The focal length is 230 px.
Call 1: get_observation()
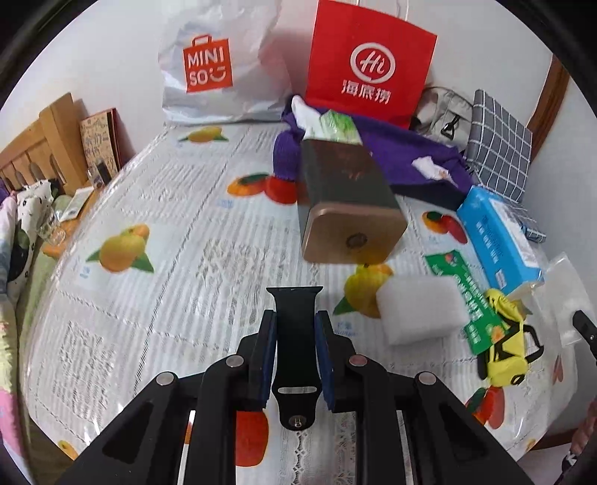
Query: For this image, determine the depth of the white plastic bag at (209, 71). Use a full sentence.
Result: The white plastic bag at (209, 71) appears at a camera distance of 250mm.
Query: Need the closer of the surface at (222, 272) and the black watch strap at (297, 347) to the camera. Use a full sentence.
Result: Of the surface at (222, 272) and the black watch strap at (297, 347), the lower depth value goes to the black watch strap at (297, 347).
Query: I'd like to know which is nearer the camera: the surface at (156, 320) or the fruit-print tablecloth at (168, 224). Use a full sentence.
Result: Of the fruit-print tablecloth at (168, 224) and the surface at (156, 320), the one nearer the lens is the surface at (156, 320).
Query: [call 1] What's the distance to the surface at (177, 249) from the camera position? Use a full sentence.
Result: The camera depth at the surface at (177, 249) is 193mm.
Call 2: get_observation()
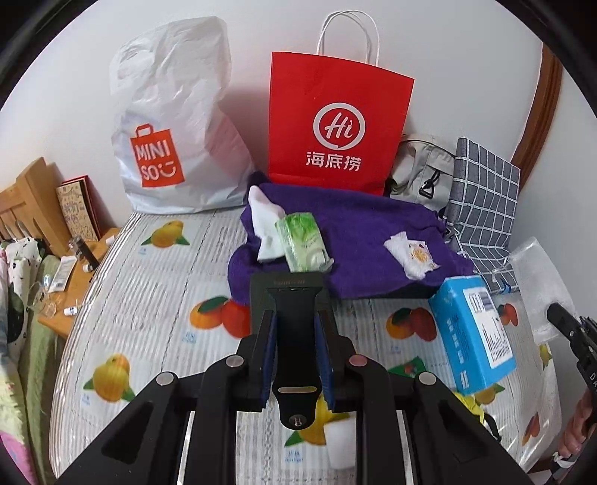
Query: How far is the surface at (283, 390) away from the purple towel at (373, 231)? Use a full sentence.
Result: As the crow flies, the surface at (283, 390) to the purple towel at (373, 231) is 331mm.
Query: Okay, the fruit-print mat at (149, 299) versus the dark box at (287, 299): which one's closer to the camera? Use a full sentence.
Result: Out of the fruit-print mat at (149, 299) and the dark box at (287, 299), closest to the camera is the dark box.
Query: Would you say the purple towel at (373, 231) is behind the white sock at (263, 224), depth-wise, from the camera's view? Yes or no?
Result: yes
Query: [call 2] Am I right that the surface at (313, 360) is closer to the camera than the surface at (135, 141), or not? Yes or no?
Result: yes
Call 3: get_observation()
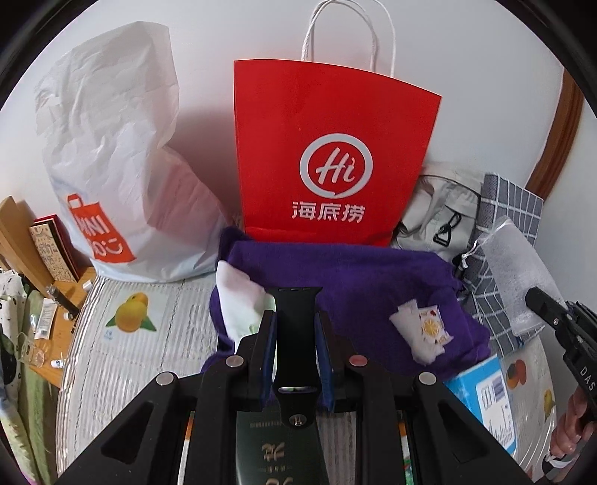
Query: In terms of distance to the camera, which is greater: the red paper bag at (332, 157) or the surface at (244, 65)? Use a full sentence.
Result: Of the red paper bag at (332, 157) and the surface at (244, 65), the one sitting further away is the red paper bag at (332, 157).
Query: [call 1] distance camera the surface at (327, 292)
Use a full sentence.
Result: Looking through the camera, the surface at (327, 292) is about 187mm away.
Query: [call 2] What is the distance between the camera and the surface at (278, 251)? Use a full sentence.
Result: The camera depth at the surface at (278, 251) is 290mm.
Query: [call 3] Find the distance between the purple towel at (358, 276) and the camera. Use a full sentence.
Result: The camera sees the purple towel at (358, 276) at a depth of 333mm.
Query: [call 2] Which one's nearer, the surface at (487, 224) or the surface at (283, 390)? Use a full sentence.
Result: Between the surface at (487, 224) and the surface at (283, 390), the lens is nearest to the surface at (283, 390).
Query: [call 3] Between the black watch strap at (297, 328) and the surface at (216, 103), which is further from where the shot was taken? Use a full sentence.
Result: Measured from the camera, the farther of the surface at (216, 103) and the black watch strap at (297, 328) is the surface at (216, 103).
